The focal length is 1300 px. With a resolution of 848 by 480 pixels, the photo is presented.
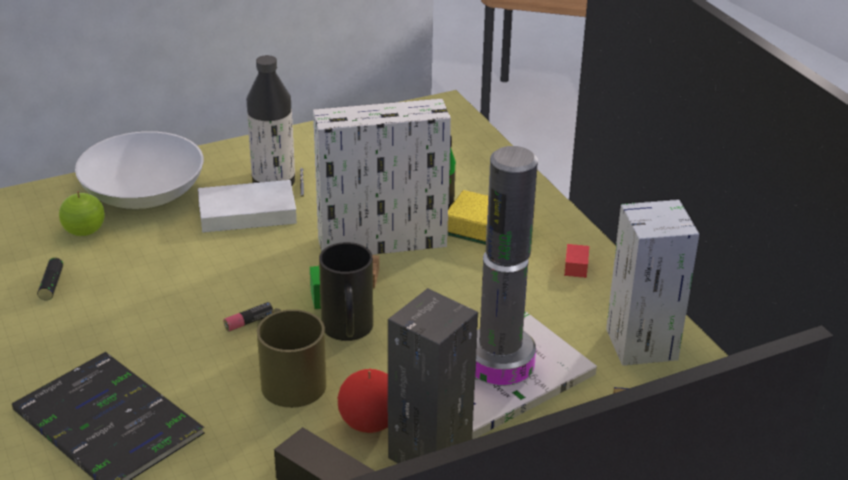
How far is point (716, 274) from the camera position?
2101mm

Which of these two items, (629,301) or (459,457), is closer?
(459,457)

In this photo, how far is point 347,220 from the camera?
5.862 ft

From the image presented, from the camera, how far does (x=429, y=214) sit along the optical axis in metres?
1.808

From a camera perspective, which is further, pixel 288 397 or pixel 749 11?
pixel 749 11

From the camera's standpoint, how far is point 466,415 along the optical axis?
4.806 feet

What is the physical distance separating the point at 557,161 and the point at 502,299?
7.429ft

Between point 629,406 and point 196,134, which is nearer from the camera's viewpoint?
point 629,406

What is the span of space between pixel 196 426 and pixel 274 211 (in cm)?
43.6

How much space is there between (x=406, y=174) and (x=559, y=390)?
14.72 inches

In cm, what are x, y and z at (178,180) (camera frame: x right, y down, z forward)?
(-37.1, -9.0, 196.8)

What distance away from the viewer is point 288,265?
5.923ft

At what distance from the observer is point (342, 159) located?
1729 millimetres

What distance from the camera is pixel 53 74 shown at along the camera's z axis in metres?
2.025

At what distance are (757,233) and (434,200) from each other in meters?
0.524

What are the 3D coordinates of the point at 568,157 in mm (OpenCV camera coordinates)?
(418, -239, 3766)

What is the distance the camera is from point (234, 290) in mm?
1757
